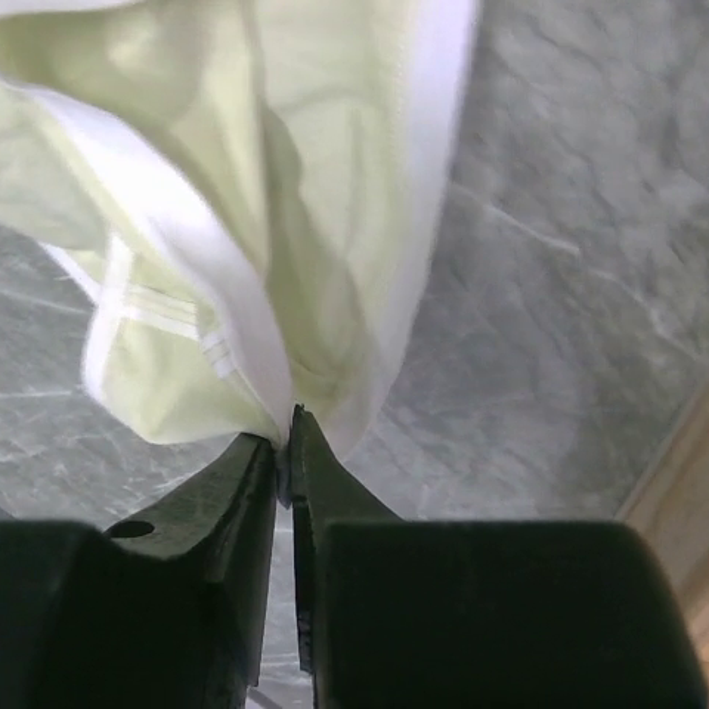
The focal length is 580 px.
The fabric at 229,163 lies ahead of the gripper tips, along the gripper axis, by 4.0 cm.
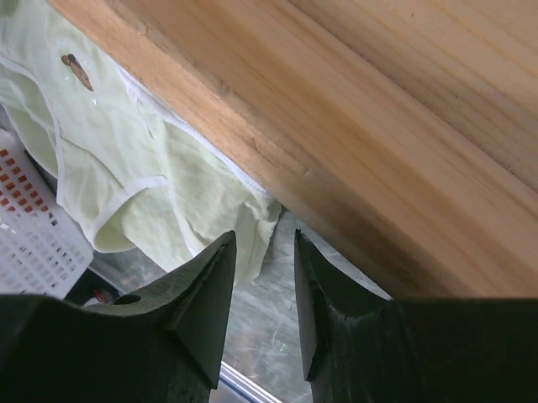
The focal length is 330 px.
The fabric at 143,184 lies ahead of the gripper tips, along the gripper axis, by 6.7 cm.
